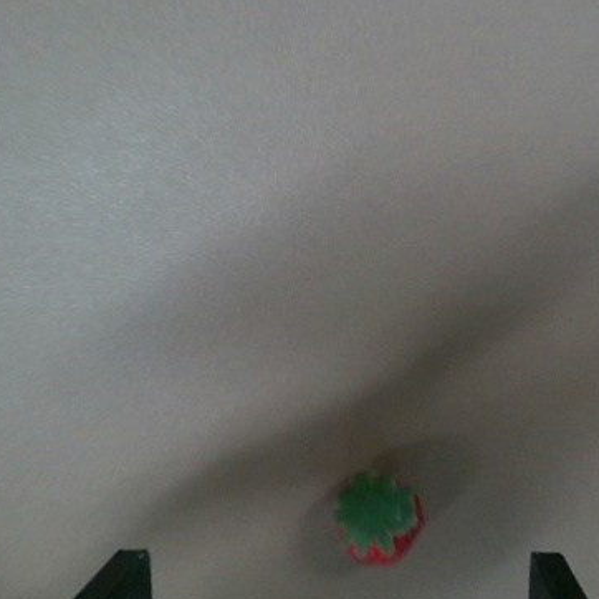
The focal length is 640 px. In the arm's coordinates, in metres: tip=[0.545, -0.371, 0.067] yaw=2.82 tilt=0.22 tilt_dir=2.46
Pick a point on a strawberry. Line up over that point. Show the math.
Strawberry: pixel (379, 510)
Going straight down, the gripper lands at: (314, 463)
Offset right in the image ≈ 0.021 m
Offset up in the image ≈ -0.011 m
Image right, in the arm's axes = (cos(yaw), sin(yaw)) = (cos(2.82), sin(2.82)) = (-0.949, 0.316)
Image up, in the arm's axes = (-sin(yaw), cos(yaw)) = (-0.316, -0.949)
Move = offset right × image right + offset up × image up = 0.021 × (-0.949, 0.316) + (-0.011) × (-0.316, -0.949) = (-0.016, 0.017) m
New position = tip + move = (0.545, -0.371) + (-0.016, 0.017) = (0.529, -0.354) m
Distance to move = √((-0.016)² + 0.017²) = 0.023 m
Lined up before the move (within 0.02 m)? 0.023 ≥ 0.02, so no
